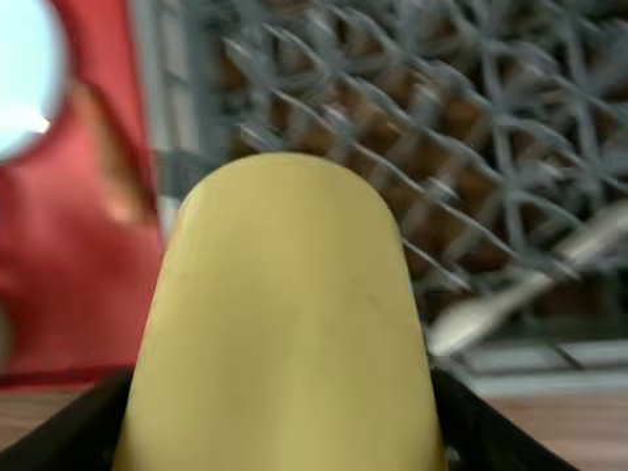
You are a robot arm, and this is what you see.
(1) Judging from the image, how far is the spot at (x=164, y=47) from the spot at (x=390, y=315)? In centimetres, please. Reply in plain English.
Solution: Approximately 26.0 centimetres.
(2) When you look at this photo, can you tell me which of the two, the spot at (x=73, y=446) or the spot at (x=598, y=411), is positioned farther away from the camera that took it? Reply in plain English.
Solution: The spot at (x=598, y=411), it's more distant.
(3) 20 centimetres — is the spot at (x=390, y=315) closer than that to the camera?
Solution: Yes
